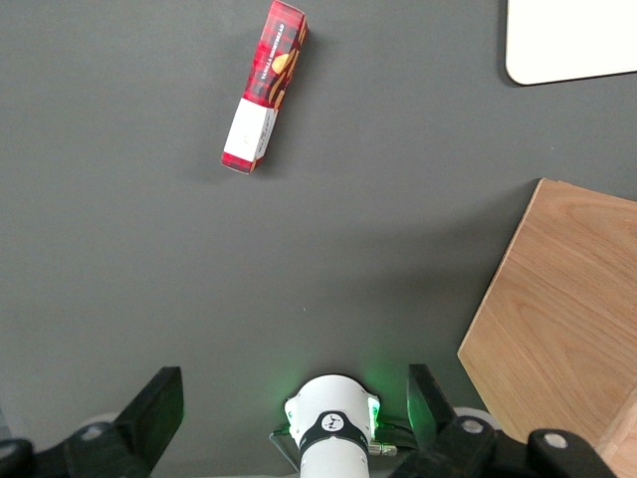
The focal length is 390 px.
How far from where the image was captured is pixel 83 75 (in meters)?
0.573

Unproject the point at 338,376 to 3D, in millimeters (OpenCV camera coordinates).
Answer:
(34, 257, 747)

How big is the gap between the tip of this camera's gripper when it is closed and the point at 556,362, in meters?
0.440

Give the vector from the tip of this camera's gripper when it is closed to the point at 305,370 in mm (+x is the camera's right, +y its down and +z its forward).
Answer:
(-19, 192, 579)

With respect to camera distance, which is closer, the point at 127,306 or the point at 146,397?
the point at 146,397

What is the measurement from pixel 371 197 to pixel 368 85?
0.565ft

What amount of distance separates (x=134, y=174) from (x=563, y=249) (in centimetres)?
64.8

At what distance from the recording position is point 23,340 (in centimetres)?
71.9

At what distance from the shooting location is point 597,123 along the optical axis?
1.956 feet

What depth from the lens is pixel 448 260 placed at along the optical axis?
671mm

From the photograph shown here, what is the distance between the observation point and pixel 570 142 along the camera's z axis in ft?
1.988

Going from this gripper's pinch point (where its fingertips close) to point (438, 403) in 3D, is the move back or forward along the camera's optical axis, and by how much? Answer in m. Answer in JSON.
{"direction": "back", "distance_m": 0.048}

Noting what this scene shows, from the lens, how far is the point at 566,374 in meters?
0.449

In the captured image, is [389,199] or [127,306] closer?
[389,199]

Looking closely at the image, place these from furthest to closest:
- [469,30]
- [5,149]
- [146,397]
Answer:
1. [5,149]
2. [469,30]
3. [146,397]

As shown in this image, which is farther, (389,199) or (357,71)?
(389,199)

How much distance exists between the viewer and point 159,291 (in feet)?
2.253

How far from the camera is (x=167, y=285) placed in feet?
2.241

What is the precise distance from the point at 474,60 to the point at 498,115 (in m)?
0.090

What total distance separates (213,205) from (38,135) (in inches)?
11.32

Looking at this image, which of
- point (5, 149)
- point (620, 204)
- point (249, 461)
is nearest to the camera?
point (620, 204)

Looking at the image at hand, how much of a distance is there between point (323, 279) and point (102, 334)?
1.404ft

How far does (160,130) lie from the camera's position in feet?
1.966

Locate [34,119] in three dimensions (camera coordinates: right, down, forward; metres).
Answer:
(-0.443, -0.193, 0.592)

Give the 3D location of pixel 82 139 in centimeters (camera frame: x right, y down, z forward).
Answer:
(-37.6, -16.4, 60.2)

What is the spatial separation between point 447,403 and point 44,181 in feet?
2.363

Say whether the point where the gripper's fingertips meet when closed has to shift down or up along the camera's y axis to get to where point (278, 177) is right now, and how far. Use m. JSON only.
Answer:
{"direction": "up", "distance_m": 0.160}
